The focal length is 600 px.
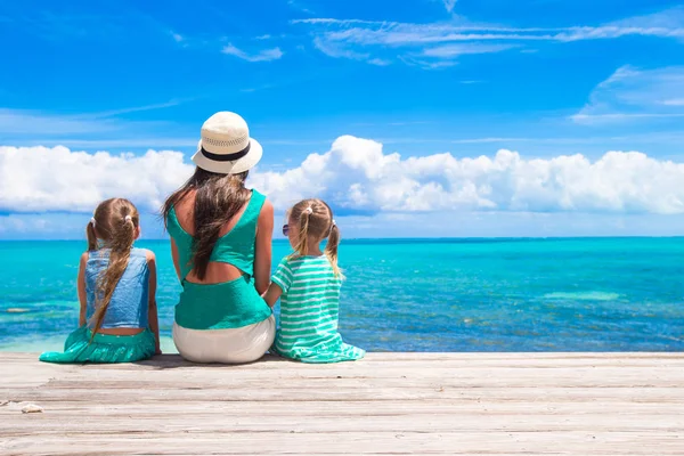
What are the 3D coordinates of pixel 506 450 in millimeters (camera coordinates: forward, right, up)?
(2596, 714, -966)

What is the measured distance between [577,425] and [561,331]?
41.0ft

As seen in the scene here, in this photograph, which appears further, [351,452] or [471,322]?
[471,322]

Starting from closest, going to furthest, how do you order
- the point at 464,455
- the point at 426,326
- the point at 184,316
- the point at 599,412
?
the point at 464,455 → the point at 599,412 → the point at 184,316 → the point at 426,326

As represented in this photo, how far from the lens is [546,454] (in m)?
2.57

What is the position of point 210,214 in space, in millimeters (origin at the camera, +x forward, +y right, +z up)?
(3865, -849, 85)

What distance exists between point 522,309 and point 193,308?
16.3 metres

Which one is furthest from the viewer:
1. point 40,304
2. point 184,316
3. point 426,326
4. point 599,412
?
point 40,304

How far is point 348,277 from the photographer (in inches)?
1276

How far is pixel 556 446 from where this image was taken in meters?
2.65

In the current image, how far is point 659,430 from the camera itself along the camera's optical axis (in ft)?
9.43

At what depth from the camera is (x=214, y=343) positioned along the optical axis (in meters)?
4.00

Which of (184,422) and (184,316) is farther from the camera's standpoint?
(184,316)

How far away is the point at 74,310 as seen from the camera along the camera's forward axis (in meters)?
18.8

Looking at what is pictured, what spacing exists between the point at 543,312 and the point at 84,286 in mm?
15917

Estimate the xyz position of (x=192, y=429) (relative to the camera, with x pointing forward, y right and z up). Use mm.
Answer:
(2842, -711, -954)

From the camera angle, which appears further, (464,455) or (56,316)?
(56,316)

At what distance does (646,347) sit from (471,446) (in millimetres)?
11798

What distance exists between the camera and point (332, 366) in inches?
161

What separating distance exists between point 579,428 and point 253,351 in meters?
2.11

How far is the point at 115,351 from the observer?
4.17m

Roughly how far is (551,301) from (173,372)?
19.5 metres

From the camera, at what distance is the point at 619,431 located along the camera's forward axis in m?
2.86
